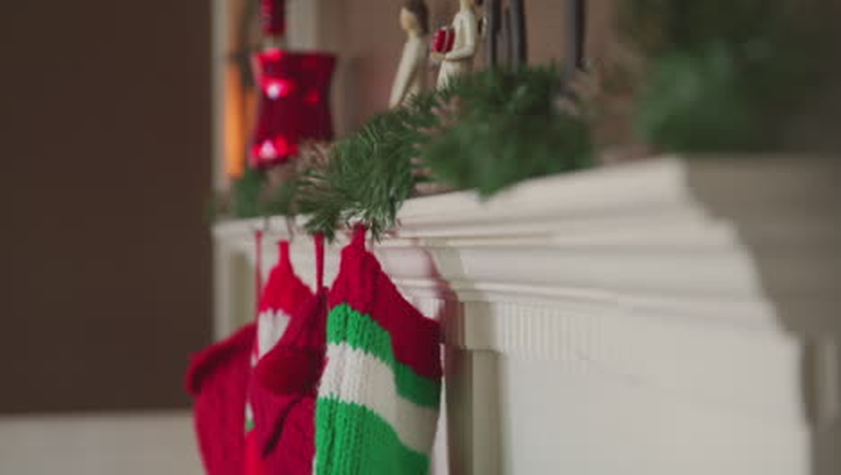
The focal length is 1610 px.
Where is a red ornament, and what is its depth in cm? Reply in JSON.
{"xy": [292, 103], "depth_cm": 261.8}
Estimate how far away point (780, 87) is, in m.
1.21
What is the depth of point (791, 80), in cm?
121.4
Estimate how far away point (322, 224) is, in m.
1.79
